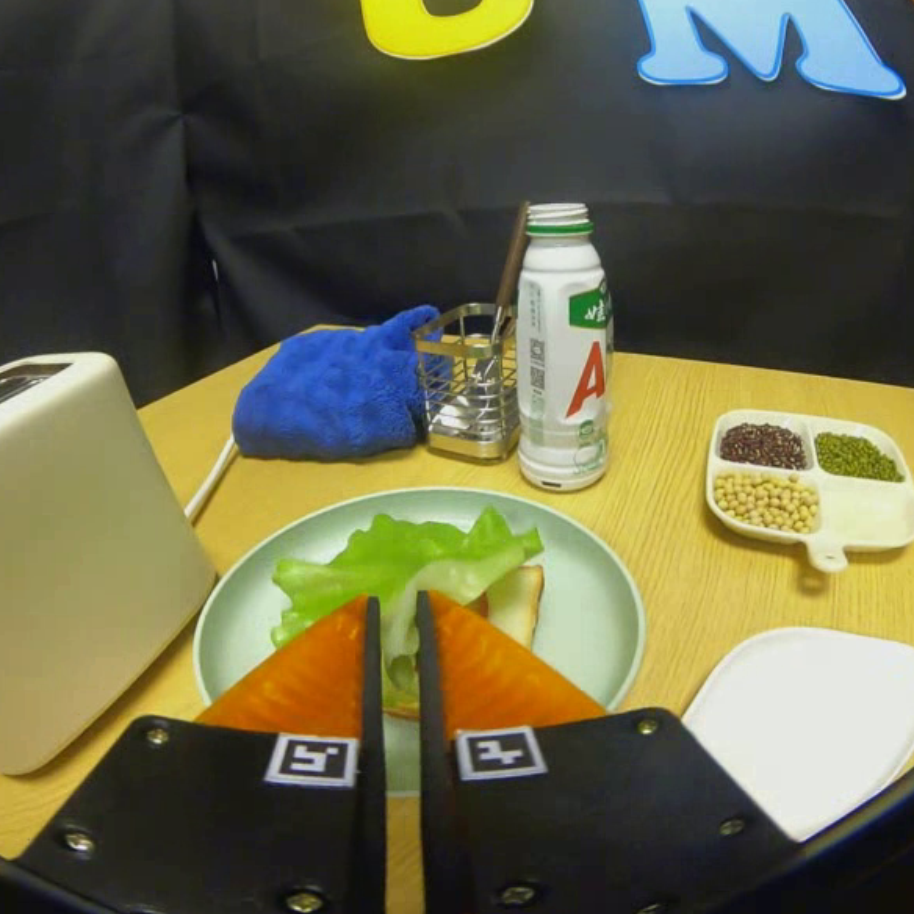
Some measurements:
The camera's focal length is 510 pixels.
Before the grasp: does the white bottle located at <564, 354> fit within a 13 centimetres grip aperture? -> Yes.
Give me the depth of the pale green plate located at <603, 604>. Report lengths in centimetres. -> 20.9 centimetres.
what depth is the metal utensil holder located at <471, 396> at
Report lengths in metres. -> 0.383 metres.
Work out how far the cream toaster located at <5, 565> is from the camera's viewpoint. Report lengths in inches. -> 5.8 inches.
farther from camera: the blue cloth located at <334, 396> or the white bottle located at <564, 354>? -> The blue cloth.
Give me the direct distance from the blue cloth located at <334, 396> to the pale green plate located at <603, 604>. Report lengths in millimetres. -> 285 millimetres.
